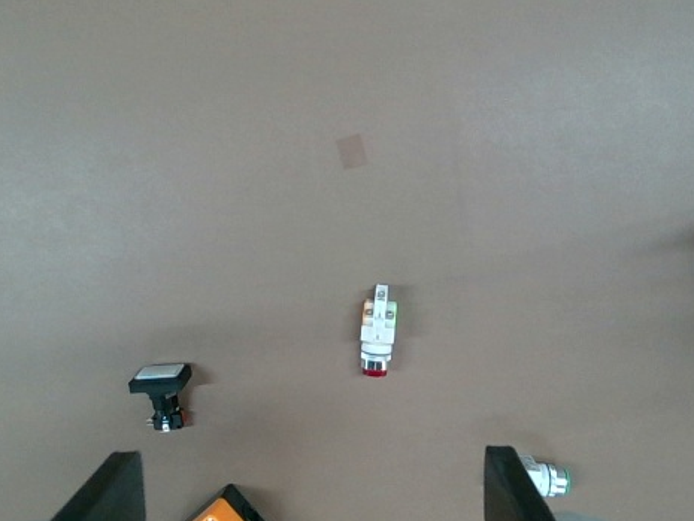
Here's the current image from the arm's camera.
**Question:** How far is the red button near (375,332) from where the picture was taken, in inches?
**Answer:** about 20.4 inches

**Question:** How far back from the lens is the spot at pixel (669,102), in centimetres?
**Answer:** about 51.6 centimetres

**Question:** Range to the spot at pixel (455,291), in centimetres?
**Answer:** about 54.4 centimetres

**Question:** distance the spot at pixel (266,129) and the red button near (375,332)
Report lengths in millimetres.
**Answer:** about 214 millimetres

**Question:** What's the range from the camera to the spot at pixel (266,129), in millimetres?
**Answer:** about 542 millimetres

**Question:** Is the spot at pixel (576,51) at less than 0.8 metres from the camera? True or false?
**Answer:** true

